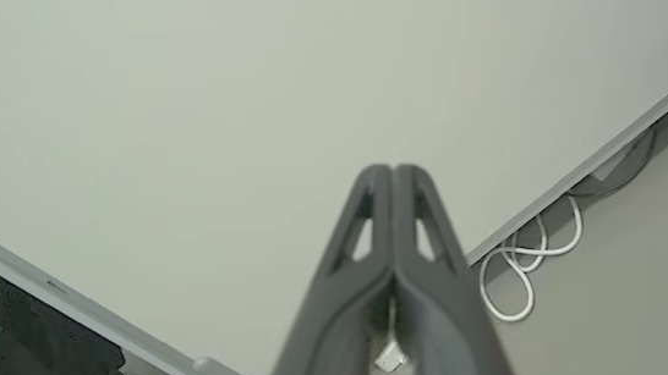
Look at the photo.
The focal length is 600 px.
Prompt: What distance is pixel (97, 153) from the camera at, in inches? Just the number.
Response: 33.3

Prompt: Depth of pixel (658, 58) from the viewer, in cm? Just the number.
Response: 70.8

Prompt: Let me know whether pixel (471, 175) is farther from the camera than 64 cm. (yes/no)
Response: Yes

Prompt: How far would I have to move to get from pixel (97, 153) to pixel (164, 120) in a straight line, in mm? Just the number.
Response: 112

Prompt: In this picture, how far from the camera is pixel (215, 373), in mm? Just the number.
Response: 1059

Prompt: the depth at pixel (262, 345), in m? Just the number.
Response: 1.022

